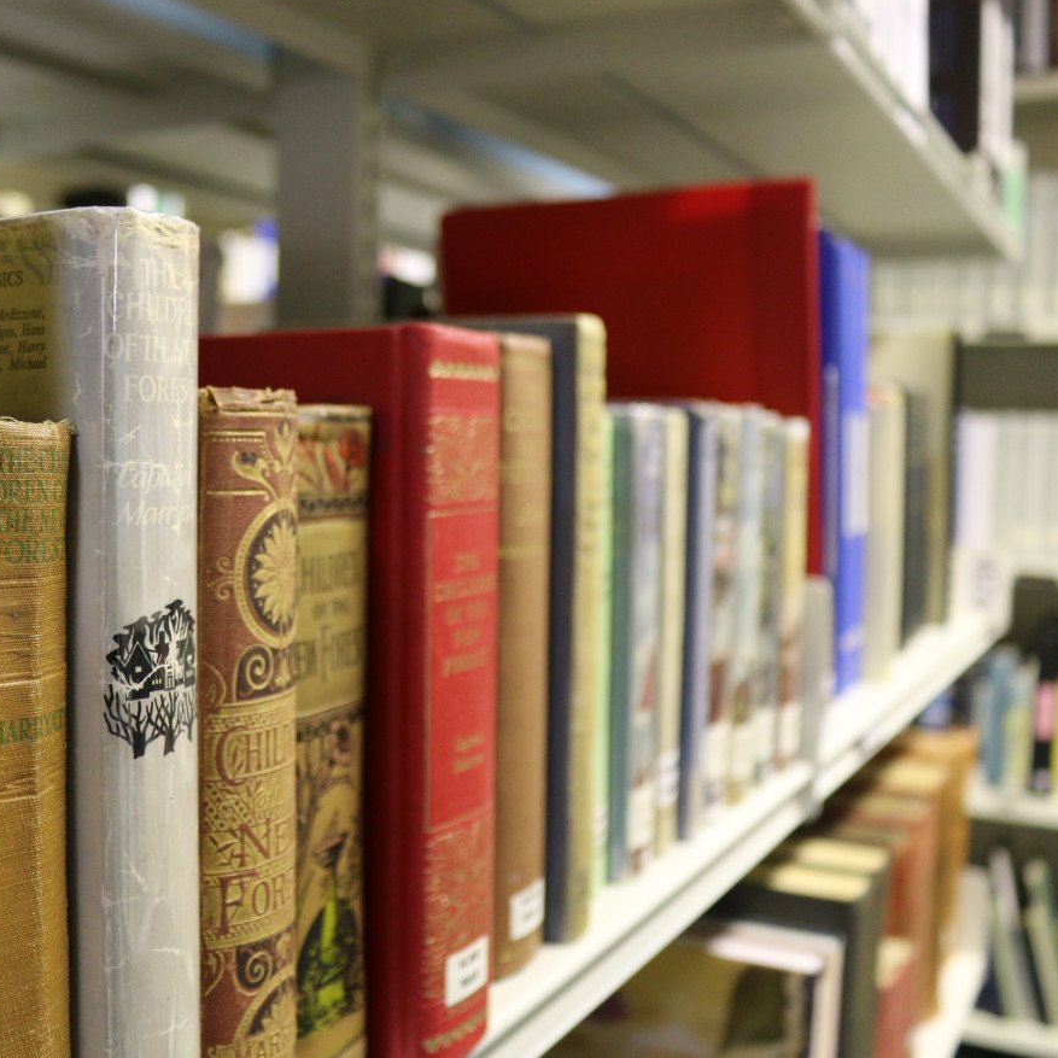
Do you know how wide the red book spine near (416,654) is?
Options: 3.4 cm | 7.4 cm | 16.0 cm
3.4 cm
What is the longest dimension of the tan cloth book spine near (524,648)?
Options: 55.8 cm | 19.3 cm | 11.3 cm | 32.8 cm
19.3 cm
